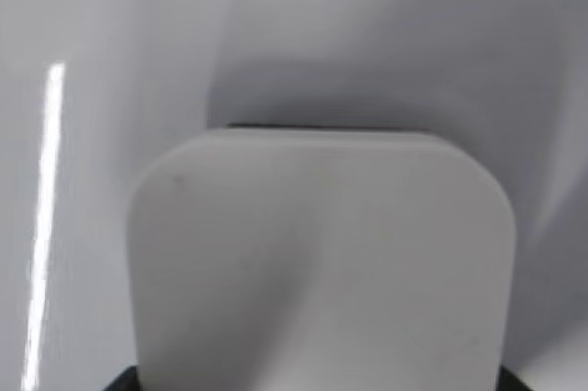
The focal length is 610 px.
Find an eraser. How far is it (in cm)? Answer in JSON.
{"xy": [317, 325], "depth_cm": 10.1}
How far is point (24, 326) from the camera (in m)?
0.157
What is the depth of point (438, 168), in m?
0.093
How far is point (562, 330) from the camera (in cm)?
14.8
